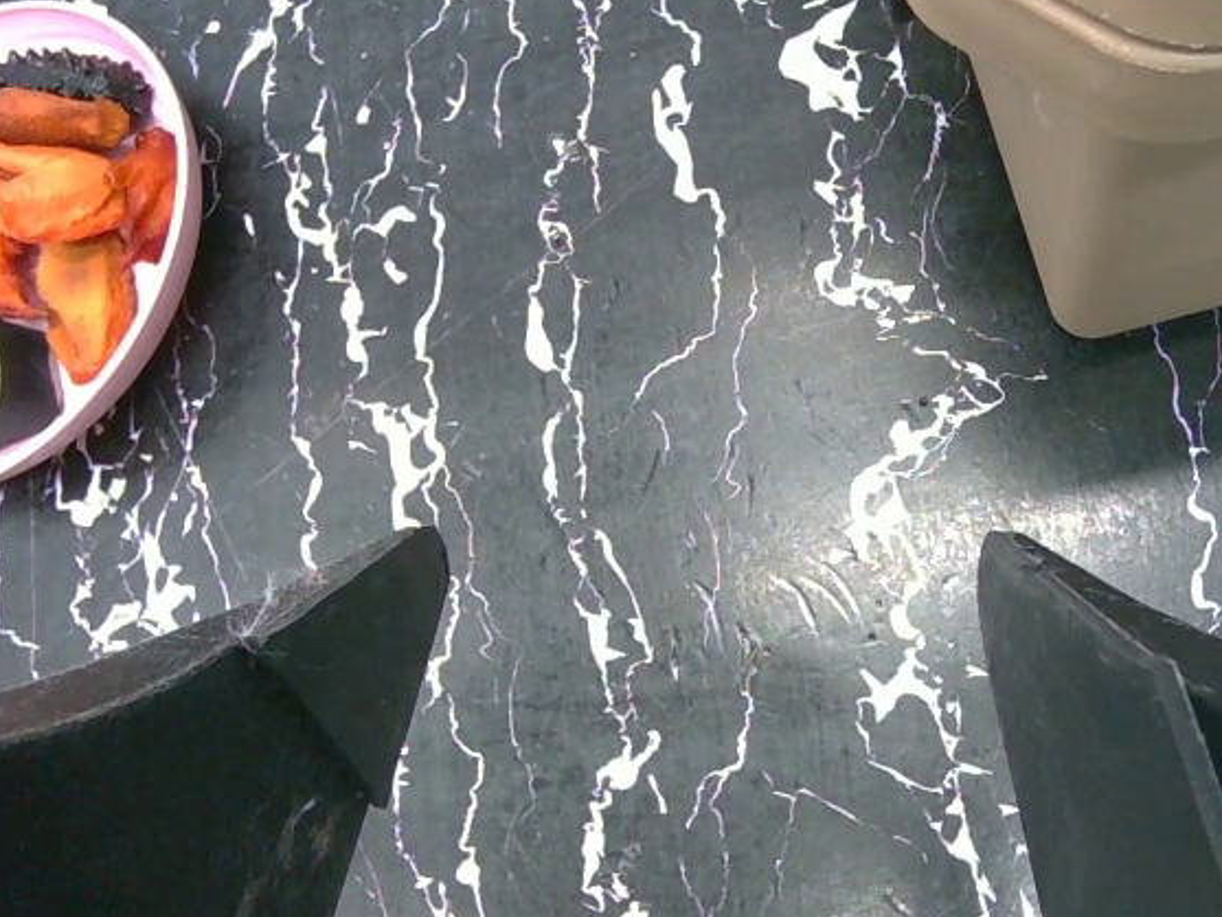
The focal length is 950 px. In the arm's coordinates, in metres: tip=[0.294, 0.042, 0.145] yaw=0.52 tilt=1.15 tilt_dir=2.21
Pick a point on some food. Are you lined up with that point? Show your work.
Food: pixel (82, 275)
Going straight down, the gripper lands at: (837, 617)
Offset right in the picture ≈ -0.268 m
Offset up in the picture ≈ 0.128 m
Picture right, in the arm's axes = (cos(yaw), sin(yaw)) = (cos(0.52), sin(0.52)) = (0.868, 0.497)
Picture up, in the arm's axes = (-sin(yaw), cos(yaw)) = (-0.497, 0.868)
Move = offset right * picture right + offset up * picture up = -0.268 * (0.868, 0.497) + 0.128 * (-0.497, 0.868) = (-0.296, -0.022) m
Goal = tip + move = (0.294, 0.042) + (-0.296, -0.022) = (-0.002, 0.020) m
Distance to move = sqrt((-0.296)^2 + (-0.022)^2) = 0.297 m
Lined up (within 0.02 m)? 0.297 >= 0.02, so no
